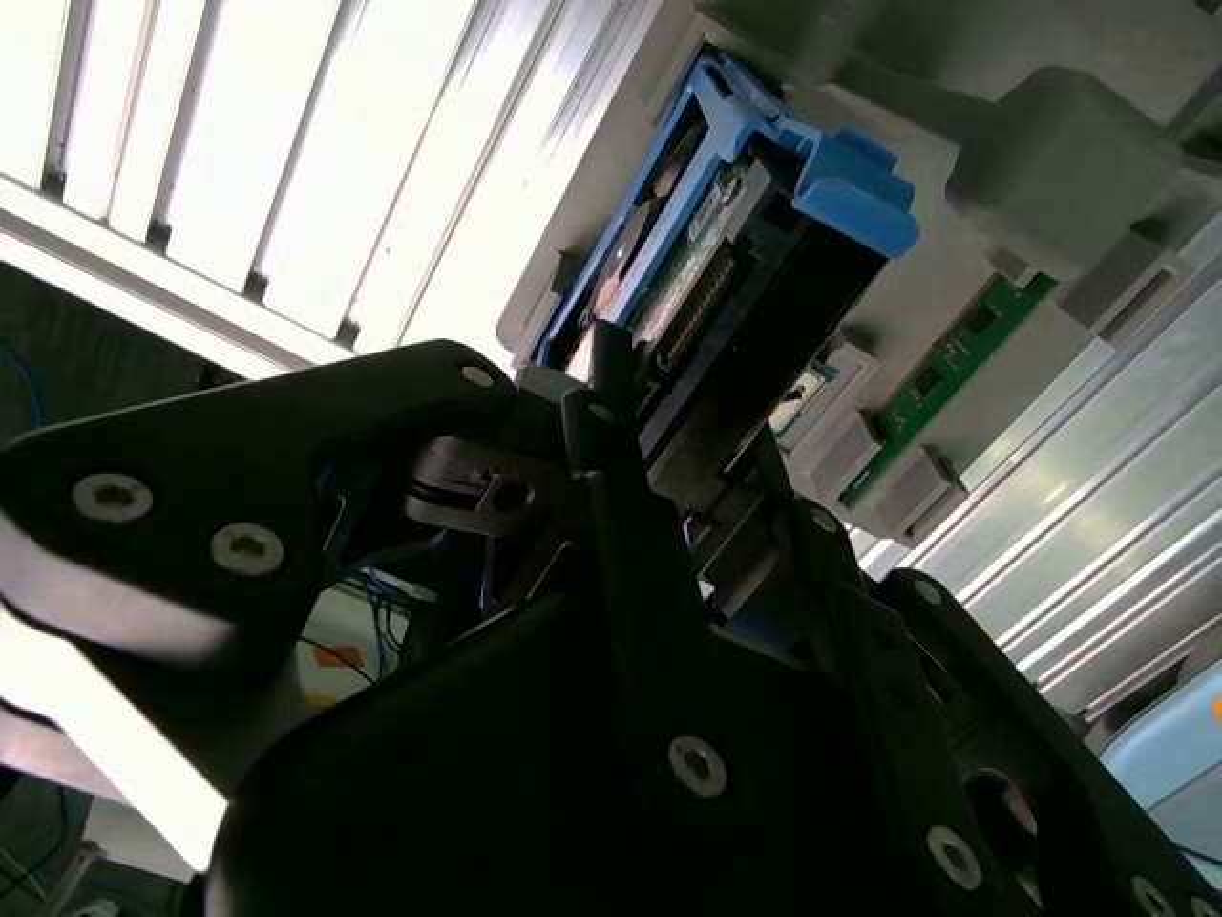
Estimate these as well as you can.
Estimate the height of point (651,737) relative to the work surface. 0.243 metres
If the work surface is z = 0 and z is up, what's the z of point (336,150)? 0.000 metres
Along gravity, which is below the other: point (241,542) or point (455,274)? point (455,274)
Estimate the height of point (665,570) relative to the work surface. 0.218 metres
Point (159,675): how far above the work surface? 0.242 metres
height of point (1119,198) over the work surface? 0.142 metres
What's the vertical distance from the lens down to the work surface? 0.284 metres
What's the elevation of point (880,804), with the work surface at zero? 0.242 metres
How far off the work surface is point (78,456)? 0.229 metres
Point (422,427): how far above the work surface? 0.202 metres
